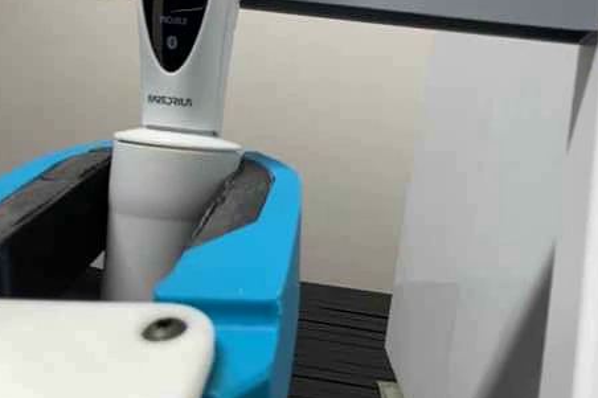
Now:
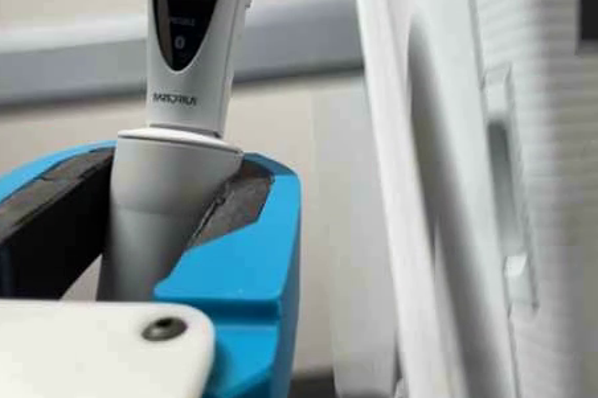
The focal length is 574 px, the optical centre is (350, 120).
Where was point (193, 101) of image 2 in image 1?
moved
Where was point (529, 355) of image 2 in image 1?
out of view
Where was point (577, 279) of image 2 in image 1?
out of view
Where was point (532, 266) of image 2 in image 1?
out of view
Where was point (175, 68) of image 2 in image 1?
moved
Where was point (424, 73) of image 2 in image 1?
out of view
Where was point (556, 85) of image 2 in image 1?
out of view
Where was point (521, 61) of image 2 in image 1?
out of view
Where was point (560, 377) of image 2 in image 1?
out of view
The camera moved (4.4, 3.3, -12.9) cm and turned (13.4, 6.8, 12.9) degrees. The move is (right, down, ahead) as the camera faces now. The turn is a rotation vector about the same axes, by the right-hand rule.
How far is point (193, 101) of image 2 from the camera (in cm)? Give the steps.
Match in image 1: it moved, so can't triangulate
Estimated depth ≈ 12.1 cm
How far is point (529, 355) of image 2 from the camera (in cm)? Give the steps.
Match in image 1: out of view, so can't triangulate
Estimated depth ≈ 26.4 cm
